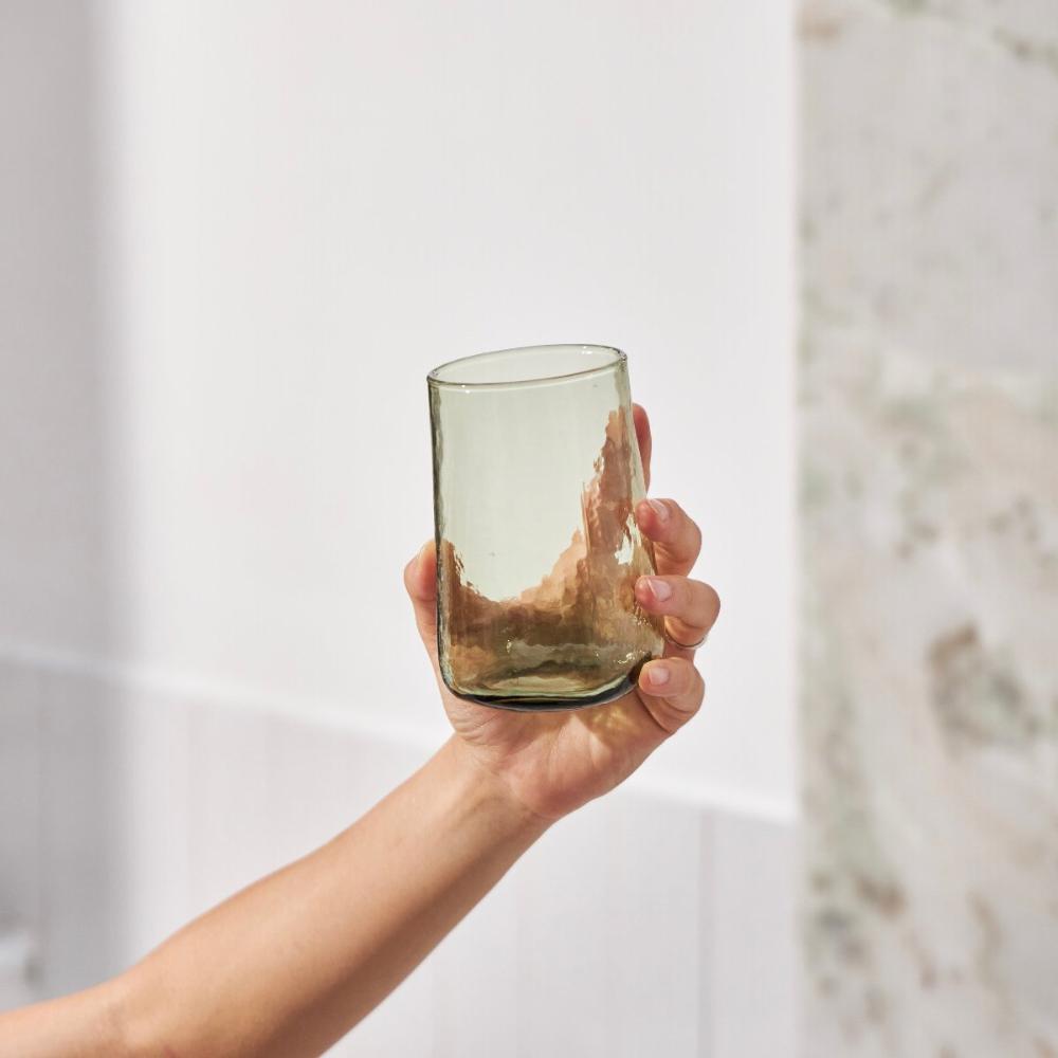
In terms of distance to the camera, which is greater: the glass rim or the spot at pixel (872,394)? Of the glass rim and the spot at pixel (872,394), the more remote from the camera is the spot at pixel (872,394).
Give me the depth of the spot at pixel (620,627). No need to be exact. As far as I can tell, the spot at pixel (620,627) is 739 mm from the camera.
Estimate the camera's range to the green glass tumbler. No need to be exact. The green glass tumbler sits 734 mm from the camera.
